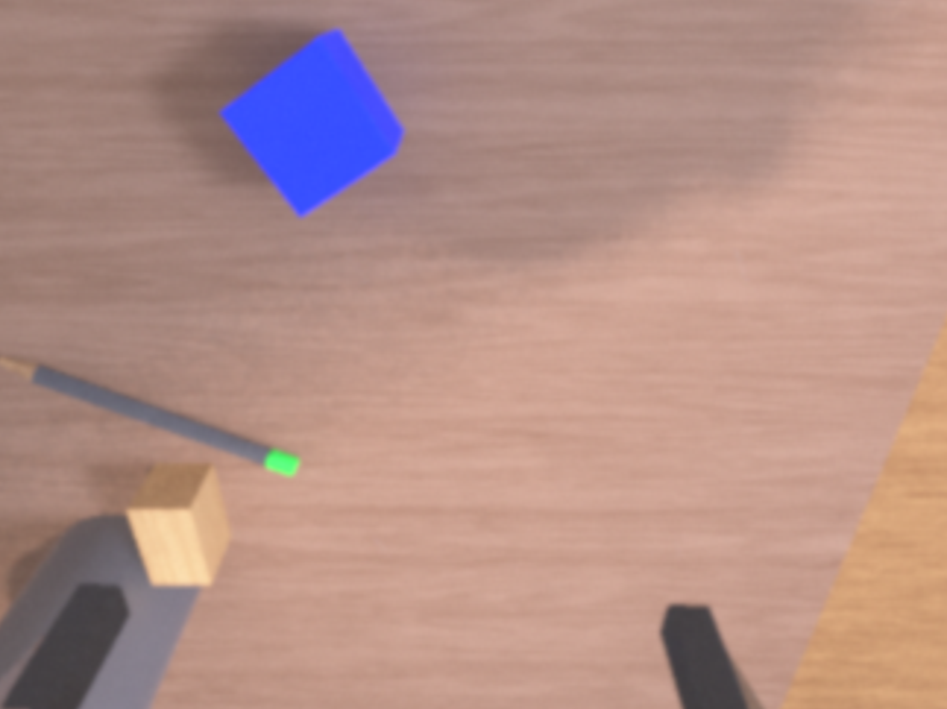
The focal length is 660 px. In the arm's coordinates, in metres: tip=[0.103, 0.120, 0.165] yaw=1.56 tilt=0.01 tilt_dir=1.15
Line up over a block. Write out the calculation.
Block: pixel (315, 124)
Spot straight below the gripper: (434, 229)
Error right in the image ≈ -0.037 m
Error up in the image ≈ 0.046 m
Image right, in the arm's axes = (cos(yaw), sin(yaw)) = (cos(1.56), sin(1.56)) = (0.011, 1.000)
Image up, in the arm's axes = (-sin(yaw), cos(yaw)) = (-1.000, 0.011)
Move = error right * image right + error up * image up = -0.037 * (0.011, 1.000) + 0.046 * (-1.000, 0.011) = (-0.046, -0.036) m
Goal = tip + move = (0.103, 0.120) + (-0.046, -0.036) = (0.057, 0.084) m
Length of the move = sqrt((-0.046)^2 + (-0.036)^2) = 0.058 m
Lined up before the move (within 0.02 m)? 0.058 >= 0.02, so no
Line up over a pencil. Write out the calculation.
Pencil: pixel (150, 414)
Spot straight below the gripper: (434, 229)
Error right in the image ≈ -0.130 m
Error up in the image ≈ -0.089 m
Image right, in the arm's axes = (cos(yaw), sin(yaw)) = (cos(1.56), sin(1.56)) = (0.011, 1.000)
Image up, in the arm's axes = (-sin(yaw), cos(yaw)) = (-1.000, 0.011)
Move = error right * image right + error up * image up = -0.130 * (0.011, 1.000) + (-0.089) * (-1.000, 0.011) = (0.088, -0.131) m
Goal = tip + move = (0.103, 0.120) + (0.088, -0.131) = (0.191, -0.011) m
Length of the move = sqrt(0.088^2 + (-0.131)^2) = 0.158 m
Lined up before the move (within 0.02 m)? 0.158 >= 0.02, so no
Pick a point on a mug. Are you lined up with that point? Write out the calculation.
Mug: pixel (118, 681)
Spot straight below the gripper: (434, 229)
Error right in the image ≈ -0.134 m
Error up in the image ≈ -0.179 m
Image right, in the arm's axes = (cos(yaw), sin(yaw)) = (cos(1.56), sin(1.56)) = (0.011, 1.000)
Image up, in the arm's axes = (-sin(yaw), cos(yaw)) = (-1.000, 0.011)
Move = error right * image right + error up * image up = -0.134 * (0.011, 1.000) + (-0.179) * (-1.000, 0.011) = (0.178, -0.136) m
Goal = tip + move = (0.103, 0.120) + (0.178, -0.136) = (0.281, -0.016) m
Length of the move = sqrt(0.178^2 + (-0.136)^2) = 0.224 m
Lined up (within 0.02 m)? 0.224 >= 0.02, so no
